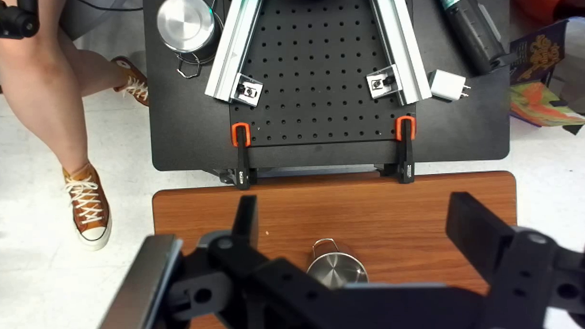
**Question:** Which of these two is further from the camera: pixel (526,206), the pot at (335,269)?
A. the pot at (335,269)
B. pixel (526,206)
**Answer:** B

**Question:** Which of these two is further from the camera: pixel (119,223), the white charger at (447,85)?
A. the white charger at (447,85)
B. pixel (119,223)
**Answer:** B

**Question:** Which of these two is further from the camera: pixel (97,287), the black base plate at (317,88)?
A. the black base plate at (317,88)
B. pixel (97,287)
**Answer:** B

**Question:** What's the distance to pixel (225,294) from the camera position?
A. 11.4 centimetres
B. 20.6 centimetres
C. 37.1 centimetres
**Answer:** A

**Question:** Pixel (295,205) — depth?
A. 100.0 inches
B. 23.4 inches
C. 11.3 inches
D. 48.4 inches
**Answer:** B

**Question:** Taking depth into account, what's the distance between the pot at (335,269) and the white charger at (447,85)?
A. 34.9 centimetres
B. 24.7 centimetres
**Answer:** A

